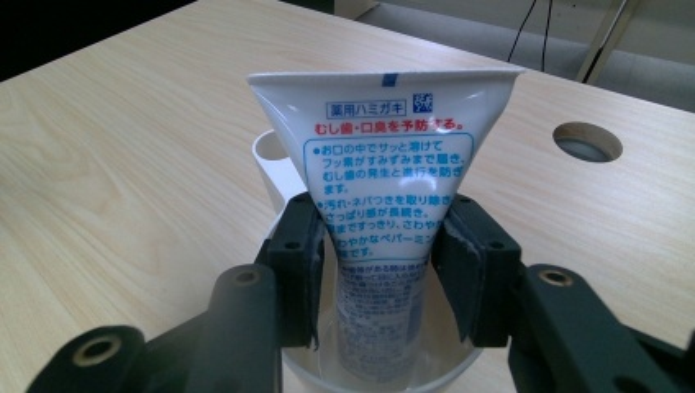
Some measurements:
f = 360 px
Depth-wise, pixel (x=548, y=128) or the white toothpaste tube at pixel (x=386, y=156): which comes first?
white toothpaste tube at pixel (x=386, y=156)
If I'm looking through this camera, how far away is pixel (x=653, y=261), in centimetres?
21.1
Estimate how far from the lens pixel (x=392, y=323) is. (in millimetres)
93
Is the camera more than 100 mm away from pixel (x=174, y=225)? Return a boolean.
true
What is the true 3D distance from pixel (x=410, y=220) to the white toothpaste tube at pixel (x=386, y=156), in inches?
0.7
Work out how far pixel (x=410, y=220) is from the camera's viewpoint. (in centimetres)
8.6
